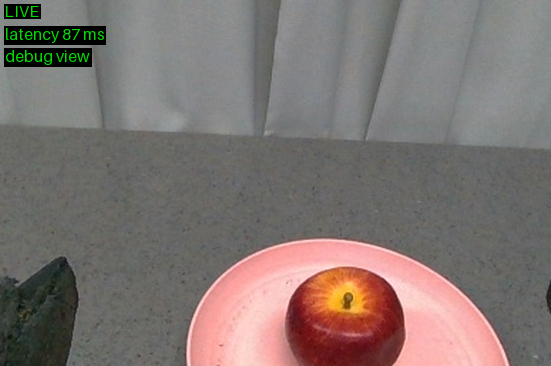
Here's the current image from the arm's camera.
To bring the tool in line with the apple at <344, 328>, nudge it right.
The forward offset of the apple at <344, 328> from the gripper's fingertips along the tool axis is 18 cm.
